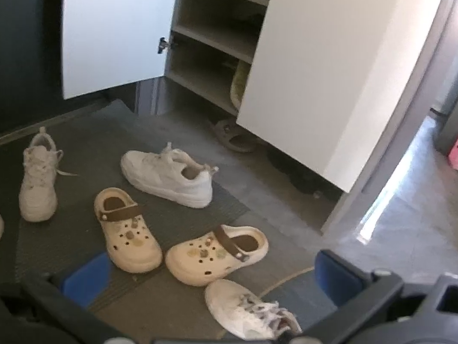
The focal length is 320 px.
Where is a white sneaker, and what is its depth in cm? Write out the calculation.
Position in the image: (168, 175)
Opposite edges: (160, 197), (177, 148)
Apparent size = √((177 - 160)² + (197 - 148)²) = 52 px
Real size ≈ 14.3 cm
Depth = focal length · real size / apparent size = 320 · 14.3 / 52 = 88.0 cm
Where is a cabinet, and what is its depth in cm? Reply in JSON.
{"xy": [226, 14], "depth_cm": 113.2}
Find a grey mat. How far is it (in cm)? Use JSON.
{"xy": [46, 250], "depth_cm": 68.0}
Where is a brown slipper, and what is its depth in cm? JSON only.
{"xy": [232, 136], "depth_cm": 115.6}
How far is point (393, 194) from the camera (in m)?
1.178
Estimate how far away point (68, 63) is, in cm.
81.9
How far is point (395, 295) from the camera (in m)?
0.078
